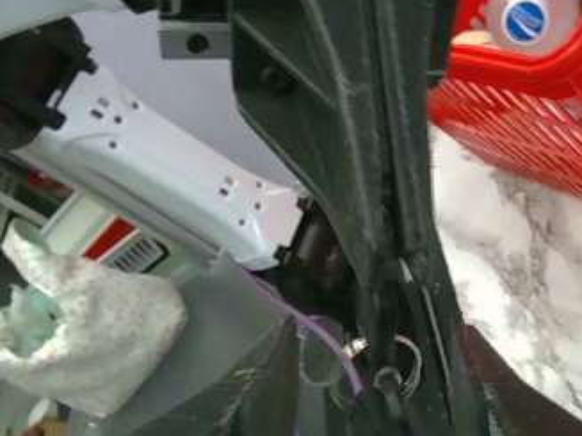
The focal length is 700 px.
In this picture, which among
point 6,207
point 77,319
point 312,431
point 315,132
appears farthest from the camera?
point 6,207

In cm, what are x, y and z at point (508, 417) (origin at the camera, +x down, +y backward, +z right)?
(2.6, -8.7, 2.8)

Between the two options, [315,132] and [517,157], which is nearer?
[315,132]

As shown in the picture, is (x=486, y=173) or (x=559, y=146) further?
(x=486, y=173)

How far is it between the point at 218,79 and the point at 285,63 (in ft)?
2.29

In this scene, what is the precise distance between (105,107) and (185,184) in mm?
75

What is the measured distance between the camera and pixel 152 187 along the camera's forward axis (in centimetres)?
52.9

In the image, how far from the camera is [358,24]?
0.14 m

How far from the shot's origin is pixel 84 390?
0.88 m

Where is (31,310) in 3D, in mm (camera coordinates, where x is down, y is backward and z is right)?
(110, -876, -302)

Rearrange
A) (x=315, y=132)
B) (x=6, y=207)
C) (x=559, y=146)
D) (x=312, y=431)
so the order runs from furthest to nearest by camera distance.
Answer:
(x=6, y=207) > (x=312, y=431) > (x=559, y=146) > (x=315, y=132)

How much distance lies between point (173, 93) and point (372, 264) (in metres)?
0.75

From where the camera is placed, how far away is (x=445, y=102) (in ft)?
1.67

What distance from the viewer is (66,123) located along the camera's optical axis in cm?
49.1

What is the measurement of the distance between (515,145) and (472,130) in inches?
1.77

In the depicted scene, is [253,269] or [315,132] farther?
[253,269]

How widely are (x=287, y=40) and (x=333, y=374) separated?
51.0 cm

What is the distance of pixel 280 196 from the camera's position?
57.5 centimetres

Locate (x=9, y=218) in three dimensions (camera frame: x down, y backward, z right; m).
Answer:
(0.003, -2.648, -0.979)

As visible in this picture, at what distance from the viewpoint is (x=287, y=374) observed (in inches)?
4.67

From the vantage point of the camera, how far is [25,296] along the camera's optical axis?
861mm

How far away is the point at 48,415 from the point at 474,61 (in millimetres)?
2162

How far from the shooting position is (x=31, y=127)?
485 mm
